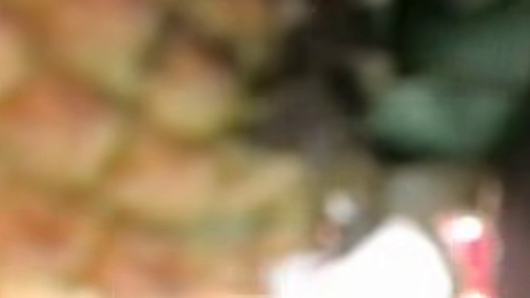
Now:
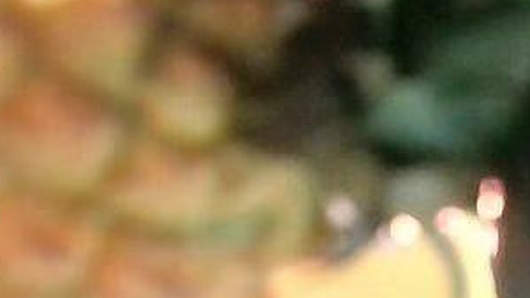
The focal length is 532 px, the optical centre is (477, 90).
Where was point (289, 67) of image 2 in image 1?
moved
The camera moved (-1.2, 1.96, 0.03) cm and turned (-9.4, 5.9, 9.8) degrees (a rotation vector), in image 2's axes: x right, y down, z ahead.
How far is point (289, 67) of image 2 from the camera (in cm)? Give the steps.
In image 1: it moved, so can't triangulate
Depth by eye ≈ 9.2 cm
